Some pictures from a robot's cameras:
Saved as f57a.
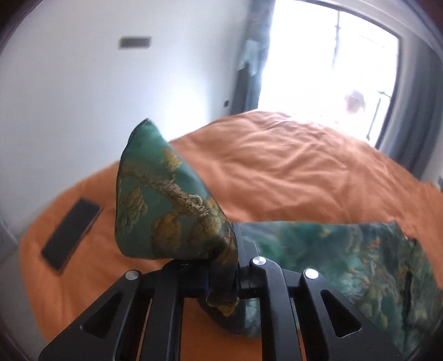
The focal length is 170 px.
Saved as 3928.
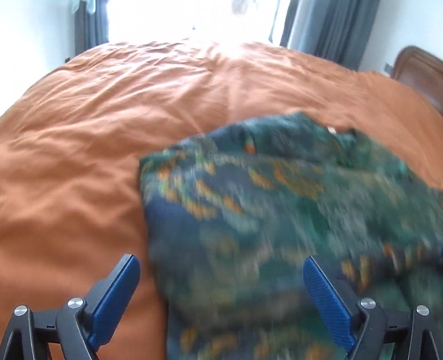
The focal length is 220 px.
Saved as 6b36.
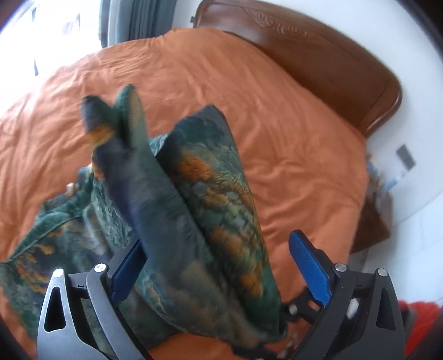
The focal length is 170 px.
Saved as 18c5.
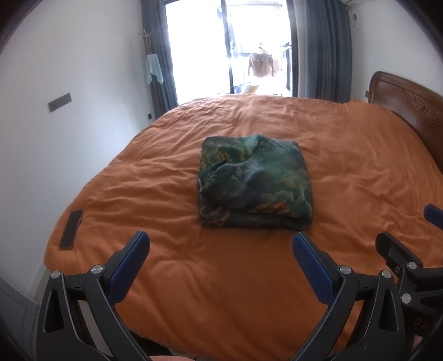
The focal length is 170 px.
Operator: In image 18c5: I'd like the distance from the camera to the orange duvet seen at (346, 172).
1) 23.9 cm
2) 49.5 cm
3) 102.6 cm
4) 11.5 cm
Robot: 2) 49.5 cm
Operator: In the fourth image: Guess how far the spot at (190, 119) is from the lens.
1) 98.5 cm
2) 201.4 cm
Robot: 1) 98.5 cm
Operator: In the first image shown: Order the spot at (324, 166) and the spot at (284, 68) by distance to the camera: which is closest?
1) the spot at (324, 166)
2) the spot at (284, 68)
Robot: 1) the spot at (324, 166)
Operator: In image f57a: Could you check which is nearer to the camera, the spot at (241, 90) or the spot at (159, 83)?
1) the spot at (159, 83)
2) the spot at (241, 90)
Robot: 1) the spot at (159, 83)
